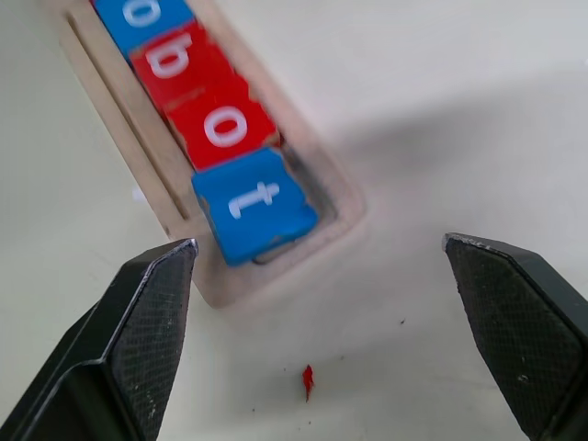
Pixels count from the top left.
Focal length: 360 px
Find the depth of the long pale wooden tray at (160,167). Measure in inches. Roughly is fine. 5 inches
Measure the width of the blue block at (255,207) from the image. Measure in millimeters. 29 millimeters
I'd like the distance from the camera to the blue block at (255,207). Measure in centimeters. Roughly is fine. 11 centimeters
